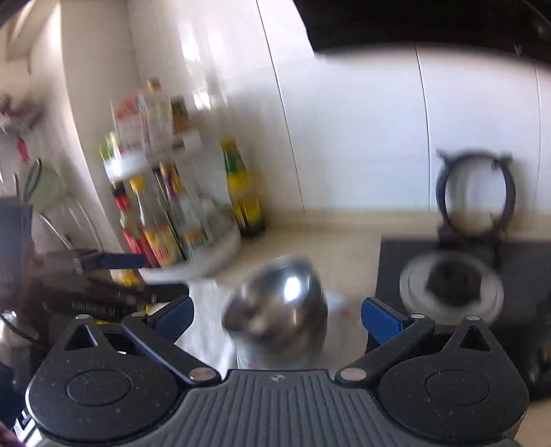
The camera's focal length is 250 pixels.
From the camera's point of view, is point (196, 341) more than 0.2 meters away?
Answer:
Yes
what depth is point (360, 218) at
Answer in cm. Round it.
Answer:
62 centimeters
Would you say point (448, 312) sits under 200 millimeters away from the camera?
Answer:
No
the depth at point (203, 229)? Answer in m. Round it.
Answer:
0.54 meters
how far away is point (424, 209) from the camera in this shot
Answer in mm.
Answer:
551 millimeters
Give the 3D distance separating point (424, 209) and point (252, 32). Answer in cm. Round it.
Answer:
60 centimeters
